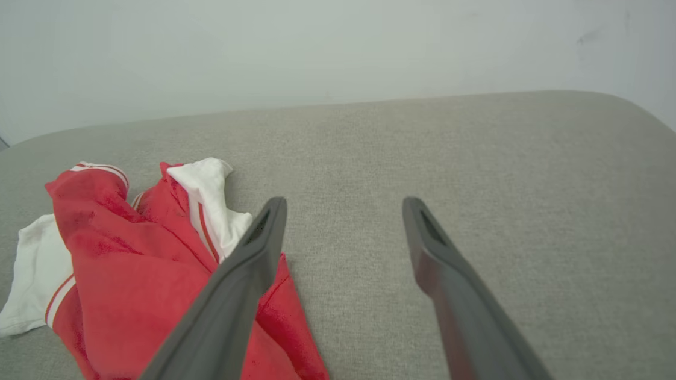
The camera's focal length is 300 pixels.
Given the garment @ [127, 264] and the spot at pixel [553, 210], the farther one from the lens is the spot at pixel [553, 210].
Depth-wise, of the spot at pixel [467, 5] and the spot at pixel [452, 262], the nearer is the spot at pixel [452, 262].
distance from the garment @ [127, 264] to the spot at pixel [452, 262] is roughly 22.9 centimeters
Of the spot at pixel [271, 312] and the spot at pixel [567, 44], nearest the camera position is the spot at pixel [271, 312].
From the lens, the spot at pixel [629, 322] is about 17.9 centimeters away.
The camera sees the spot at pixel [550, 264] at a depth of 21.3 centimeters.
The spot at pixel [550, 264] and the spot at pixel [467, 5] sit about 44.8 centimeters from each other.
